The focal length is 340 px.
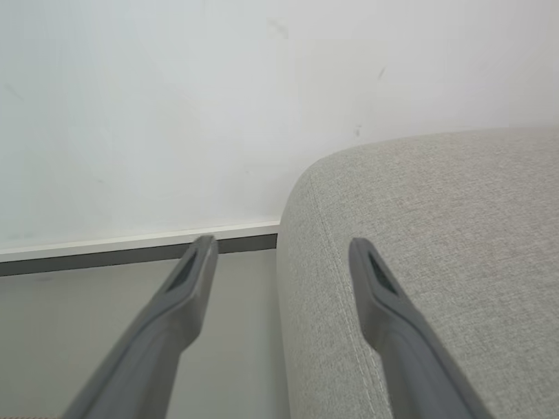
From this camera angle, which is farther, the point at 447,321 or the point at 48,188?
the point at 48,188

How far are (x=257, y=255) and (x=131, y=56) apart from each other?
439mm

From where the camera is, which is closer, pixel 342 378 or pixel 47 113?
pixel 342 378

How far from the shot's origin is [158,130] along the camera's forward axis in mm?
585

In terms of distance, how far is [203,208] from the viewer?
0.68 metres

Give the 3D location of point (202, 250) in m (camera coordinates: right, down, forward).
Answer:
(-0.023, 0.012, 0.100)

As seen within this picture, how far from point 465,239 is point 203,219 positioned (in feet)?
1.82

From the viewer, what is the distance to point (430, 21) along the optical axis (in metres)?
0.52

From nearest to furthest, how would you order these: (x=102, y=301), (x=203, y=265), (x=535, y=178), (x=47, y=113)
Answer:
1. (x=203, y=265)
2. (x=535, y=178)
3. (x=47, y=113)
4. (x=102, y=301)

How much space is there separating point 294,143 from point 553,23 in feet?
1.53

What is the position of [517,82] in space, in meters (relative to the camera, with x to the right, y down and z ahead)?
(0.421, -0.225, 0.584)

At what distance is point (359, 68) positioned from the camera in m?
0.55

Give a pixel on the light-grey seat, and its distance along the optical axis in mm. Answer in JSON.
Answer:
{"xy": [502, 260], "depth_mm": 196}

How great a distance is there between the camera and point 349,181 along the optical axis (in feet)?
1.03

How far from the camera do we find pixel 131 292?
674 mm

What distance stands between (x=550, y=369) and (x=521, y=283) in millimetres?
50

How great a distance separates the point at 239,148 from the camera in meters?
0.61

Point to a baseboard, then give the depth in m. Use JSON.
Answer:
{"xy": [55, 253], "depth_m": 0.696}

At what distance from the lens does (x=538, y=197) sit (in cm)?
23.5
